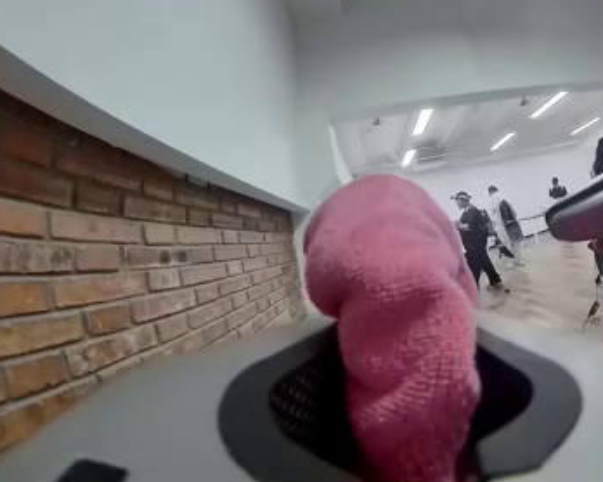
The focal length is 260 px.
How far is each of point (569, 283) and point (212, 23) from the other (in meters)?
3.967

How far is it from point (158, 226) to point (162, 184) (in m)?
0.113

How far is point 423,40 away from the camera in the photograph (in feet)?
5.070

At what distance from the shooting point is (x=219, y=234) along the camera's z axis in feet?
3.135

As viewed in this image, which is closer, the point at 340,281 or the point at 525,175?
the point at 340,281

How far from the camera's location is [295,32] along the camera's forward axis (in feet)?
5.999

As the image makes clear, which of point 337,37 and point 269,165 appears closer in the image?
point 269,165

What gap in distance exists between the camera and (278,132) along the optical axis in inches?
50.52

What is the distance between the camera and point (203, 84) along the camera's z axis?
0.663m

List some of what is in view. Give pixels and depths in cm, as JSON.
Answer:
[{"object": "cloth", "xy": [401, 368], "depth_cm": 7.2}]

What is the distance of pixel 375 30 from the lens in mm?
1651

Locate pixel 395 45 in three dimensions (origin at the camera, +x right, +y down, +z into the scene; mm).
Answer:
(677, -1546, 1610)

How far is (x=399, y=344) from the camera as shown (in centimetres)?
7.3

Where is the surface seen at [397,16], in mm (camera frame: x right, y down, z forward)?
(710, -1899, 1597)

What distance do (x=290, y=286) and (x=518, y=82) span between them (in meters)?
2.314

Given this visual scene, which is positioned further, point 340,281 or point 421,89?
point 421,89

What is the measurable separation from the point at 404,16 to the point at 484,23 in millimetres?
749

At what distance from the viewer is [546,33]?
1.192 metres
